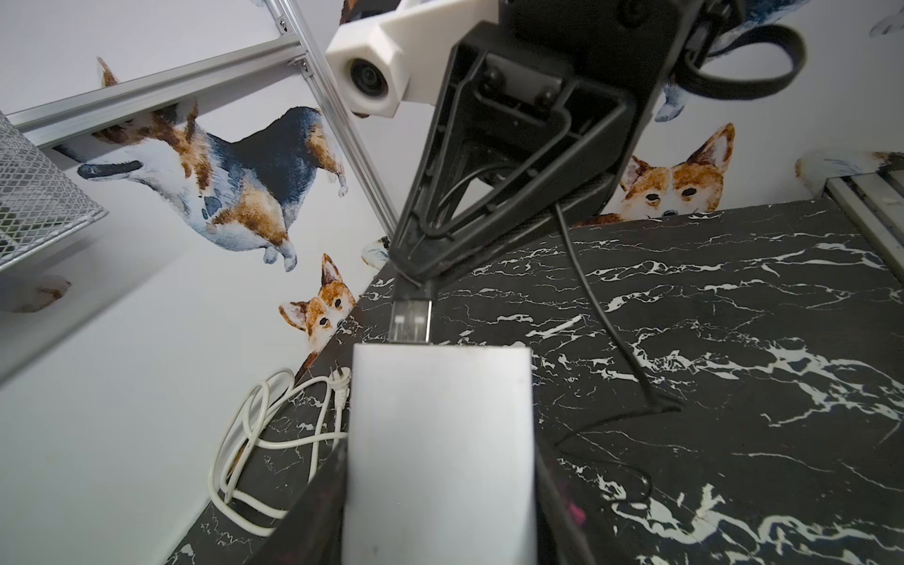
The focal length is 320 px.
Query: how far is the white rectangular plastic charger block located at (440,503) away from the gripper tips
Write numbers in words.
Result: Three centimetres.
